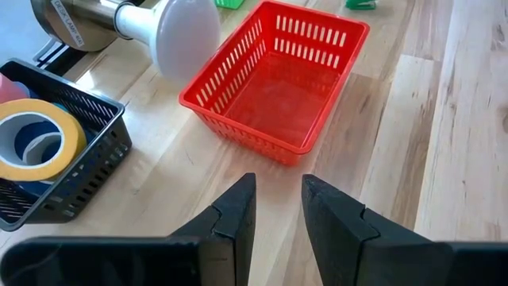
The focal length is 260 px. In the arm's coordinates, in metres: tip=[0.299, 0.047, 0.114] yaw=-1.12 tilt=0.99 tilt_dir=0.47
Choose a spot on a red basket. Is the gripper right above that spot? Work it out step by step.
Red basket: at (262, 92)
Going straight down, the gripper lands at: (274, 254)
Error right in the picture ≈ -0.007 m
Error up in the picture ≈ 0.163 m
Picture right, in the arm's axes = (cos(yaw), sin(yaw)) = (cos(-1.12), sin(-1.12)) = (0.436, -0.900)
Picture up, in the arm's axes = (-sin(yaw), cos(yaw)) = (0.900, 0.436)
Move = error right × picture right + error up × picture up = -0.007 × (0.436, -0.900) + 0.163 × (0.900, 0.436) = (0.144, 0.077) m
New position = tip + move = (0.299, 0.047) + (0.144, 0.077) = (0.443, 0.124) m
Distance to move = √(0.144² + 0.077²) = 0.163 m
Lined up (within 0.02 m)? 0.163 ≥ 0.02, so no
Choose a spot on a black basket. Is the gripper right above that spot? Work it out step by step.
Black basket: at (112, 146)
Going straight down, the gripper lands at: (274, 254)
Error right in the picture ≈ -0.139 m
Error up in the picture ≈ 0.083 m
Picture right, in the arm's axes = (cos(yaw), sin(yaw)) = (cos(-1.12), sin(-1.12)) = (0.436, -0.900)
Picture up, in the arm's axes = (-sin(yaw), cos(yaw)) = (0.900, 0.436)
Move = error right × picture right + error up × picture up = -0.139 × (0.436, -0.900) + 0.083 × (0.900, 0.436) = (0.014, 0.161) m
New position = tip + move = (0.299, 0.047) + (0.014, 0.161) = (0.313, 0.208) m
Distance to move = √(0.014² + 0.161²) = 0.162 m
Lined up (within 0.02 m)? 0.162 ≥ 0.02, so no
